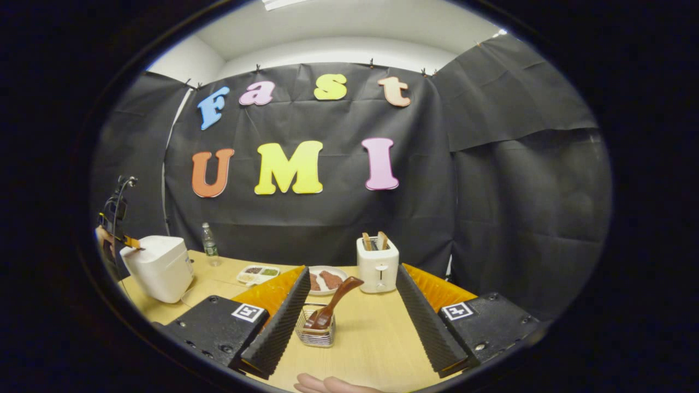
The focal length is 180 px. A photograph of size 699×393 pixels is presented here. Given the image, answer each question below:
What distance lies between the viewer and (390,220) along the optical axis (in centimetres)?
85.1

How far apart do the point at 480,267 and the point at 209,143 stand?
165.8cm

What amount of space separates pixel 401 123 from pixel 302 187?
66.9 cm

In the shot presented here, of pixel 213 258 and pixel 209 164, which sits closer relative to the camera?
pixel 213 258

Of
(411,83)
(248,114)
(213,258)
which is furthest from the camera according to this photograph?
(411,83)

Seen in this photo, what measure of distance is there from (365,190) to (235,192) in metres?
0.68

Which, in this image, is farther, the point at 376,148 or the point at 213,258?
the point at 376,148

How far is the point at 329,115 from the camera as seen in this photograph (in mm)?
850

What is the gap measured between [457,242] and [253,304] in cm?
102.6

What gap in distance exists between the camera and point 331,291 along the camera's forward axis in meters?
0.48

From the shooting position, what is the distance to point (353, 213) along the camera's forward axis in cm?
82.7

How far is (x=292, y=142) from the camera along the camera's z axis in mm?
828

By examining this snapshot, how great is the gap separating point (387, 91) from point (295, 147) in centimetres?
70.1

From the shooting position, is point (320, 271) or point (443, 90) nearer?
point (320, 271)

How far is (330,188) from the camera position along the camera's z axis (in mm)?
828

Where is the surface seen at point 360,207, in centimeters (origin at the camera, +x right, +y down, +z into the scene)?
(4.2, 3.9, 83.0)

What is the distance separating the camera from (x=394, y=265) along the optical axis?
0.47 metres

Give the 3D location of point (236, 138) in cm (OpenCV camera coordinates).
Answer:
(-64.3, -39.3, 76.2)

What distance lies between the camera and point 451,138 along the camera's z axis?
0.85m

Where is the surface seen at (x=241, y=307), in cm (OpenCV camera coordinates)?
(-5.8, 6.4, 6.0)

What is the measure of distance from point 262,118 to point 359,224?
86.3 cm

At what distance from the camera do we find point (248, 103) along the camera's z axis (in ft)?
2.52

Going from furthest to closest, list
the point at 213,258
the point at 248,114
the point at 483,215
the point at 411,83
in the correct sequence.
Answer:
the point at 411,83, the point at 248,114, the point at 483,215, the point at 213,258
